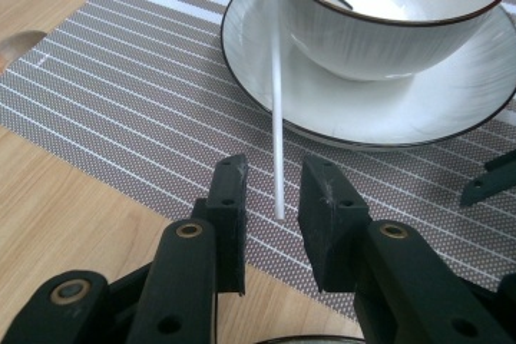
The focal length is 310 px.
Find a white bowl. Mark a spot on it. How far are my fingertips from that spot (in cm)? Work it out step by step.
Where the fingertips would meet: pixel (271, 193), depth: about 11.4 cm
White bowl: pixel (379, 40), depth: about 14.0 cm
Ahead = object depth - fingertip depth = 14.0 - 11.4 = 2.6 cm
Right of the fingertips: about 5.1 cm
Down from the fingertips: about -6.7 cm
Distance = sqrt(ahead^2 + right^2 + down^2) = sqrt(2.6^2 + 5.1^2 + (-6.7)^2) = 8.8 cm
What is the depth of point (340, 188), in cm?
8.4
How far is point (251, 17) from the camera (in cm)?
20.9
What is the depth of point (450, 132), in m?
0.157
